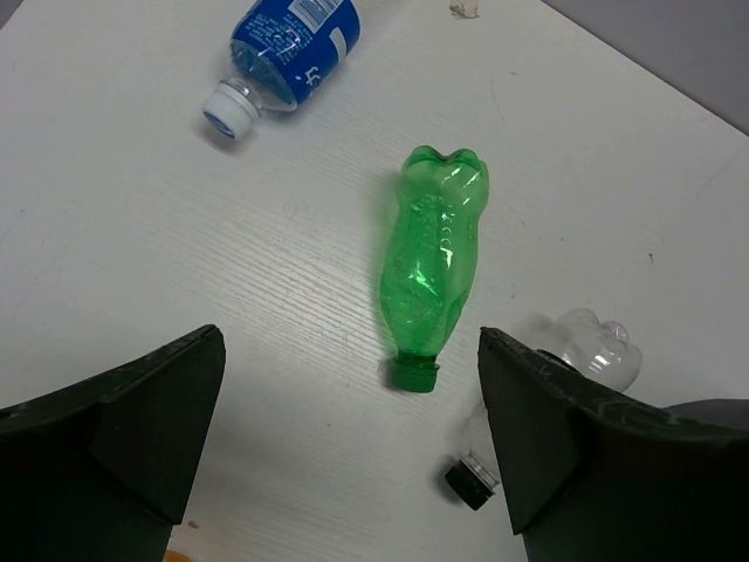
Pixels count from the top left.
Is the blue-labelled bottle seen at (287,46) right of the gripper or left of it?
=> Left, as far as I can tell.
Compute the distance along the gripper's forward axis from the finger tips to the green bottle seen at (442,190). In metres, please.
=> 0.14 metres along the approach axis.
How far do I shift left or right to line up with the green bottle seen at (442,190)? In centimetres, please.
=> 5 centimetres to the right, more or less.
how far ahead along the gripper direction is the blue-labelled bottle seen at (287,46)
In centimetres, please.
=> 21 centimetres ahead.
